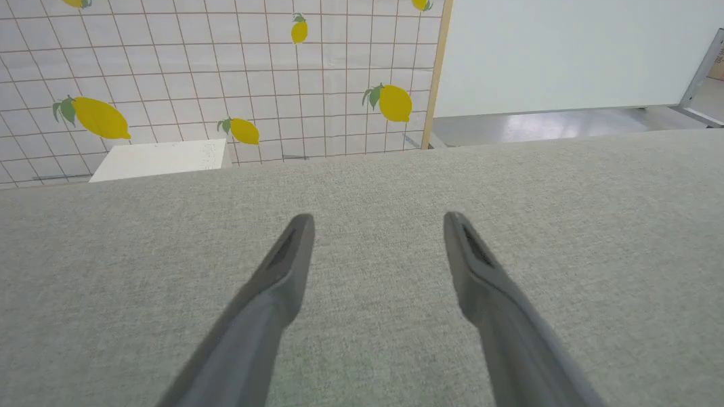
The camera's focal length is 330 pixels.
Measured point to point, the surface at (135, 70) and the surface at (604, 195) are 730 millimeters apart.
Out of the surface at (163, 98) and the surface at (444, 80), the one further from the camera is the surface at (444, 80).
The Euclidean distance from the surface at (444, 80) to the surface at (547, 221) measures 859 millimeters.
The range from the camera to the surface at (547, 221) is 184 millimeters.
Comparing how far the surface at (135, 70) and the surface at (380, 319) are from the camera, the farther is the surface at (135, 70).
